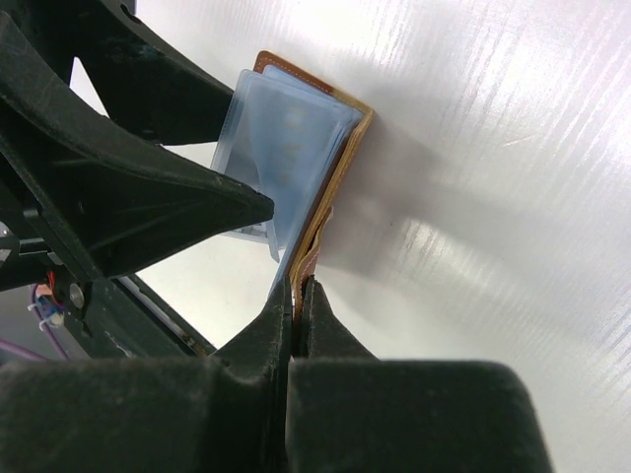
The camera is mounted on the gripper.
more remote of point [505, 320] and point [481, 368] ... Point [505, 320].
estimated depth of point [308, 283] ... 0.140 metres.
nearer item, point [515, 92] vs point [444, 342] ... Point [515, 92].
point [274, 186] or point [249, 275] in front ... Point [274, 186].
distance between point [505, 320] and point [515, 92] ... 0.108 metres.
